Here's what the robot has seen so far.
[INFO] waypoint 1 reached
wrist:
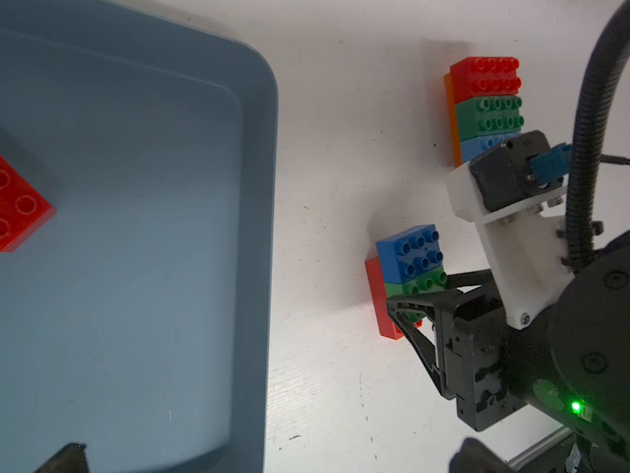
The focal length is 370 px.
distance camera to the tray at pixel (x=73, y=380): 20 centimeters
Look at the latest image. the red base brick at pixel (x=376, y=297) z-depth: 32 centimeters
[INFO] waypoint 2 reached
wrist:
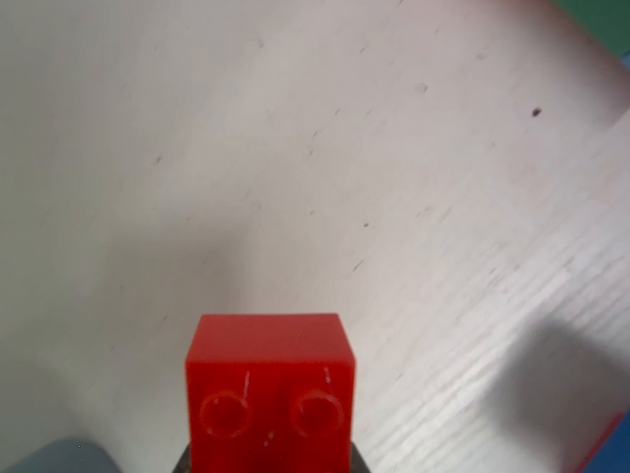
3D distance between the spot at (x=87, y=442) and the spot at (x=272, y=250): 11 centimeters
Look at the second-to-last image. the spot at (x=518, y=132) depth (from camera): 37 centimeters
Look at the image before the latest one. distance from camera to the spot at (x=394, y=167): 34 centimeters
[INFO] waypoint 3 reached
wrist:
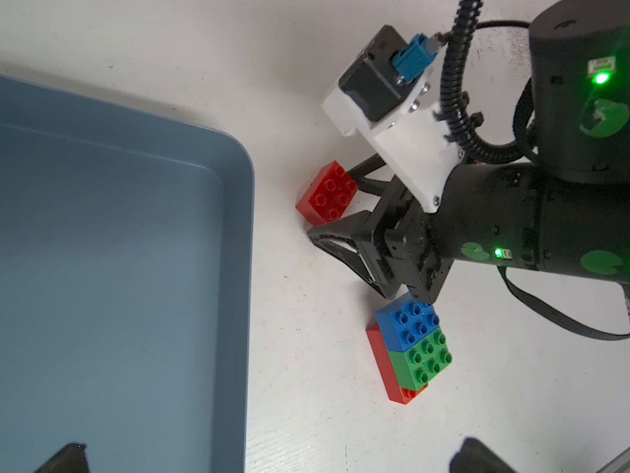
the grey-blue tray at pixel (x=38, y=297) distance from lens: 20 centimeters
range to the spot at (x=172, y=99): 27 centimeters
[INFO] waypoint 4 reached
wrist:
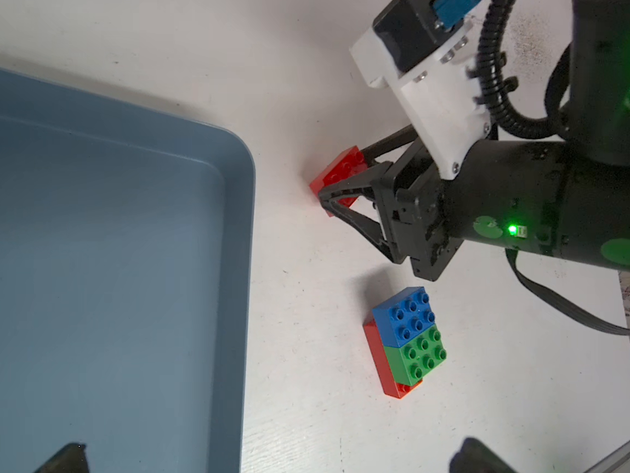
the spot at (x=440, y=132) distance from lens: 21 centimeters
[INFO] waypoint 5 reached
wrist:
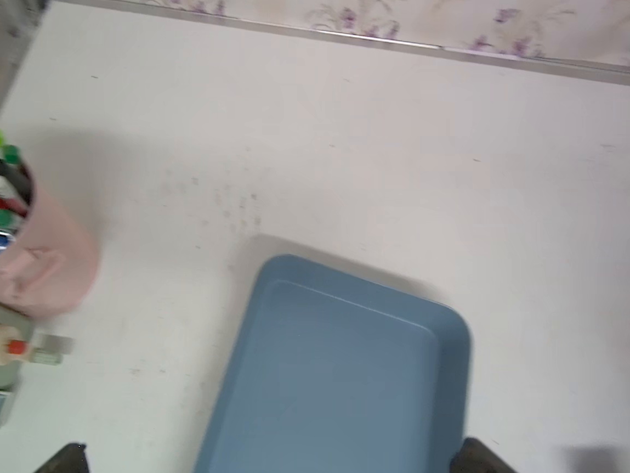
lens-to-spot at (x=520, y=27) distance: 52 centimeters
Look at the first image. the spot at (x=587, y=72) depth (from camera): 12 centimeters
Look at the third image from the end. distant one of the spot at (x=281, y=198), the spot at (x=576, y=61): the spot at (x=281, y=198)
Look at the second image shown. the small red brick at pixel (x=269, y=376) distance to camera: 7 centimeters
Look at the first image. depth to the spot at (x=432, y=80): 37 centimeters
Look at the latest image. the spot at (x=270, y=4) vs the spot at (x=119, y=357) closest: the spot at (x=119, y=357)
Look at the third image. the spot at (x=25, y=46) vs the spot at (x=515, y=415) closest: the spot at (x=25, y=46)
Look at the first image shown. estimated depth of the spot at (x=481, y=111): 34 centimeters
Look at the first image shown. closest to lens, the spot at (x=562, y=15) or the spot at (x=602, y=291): the spot at (x=602, y=291)
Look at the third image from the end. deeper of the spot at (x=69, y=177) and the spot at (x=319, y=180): the spot at (x=319, y=180)
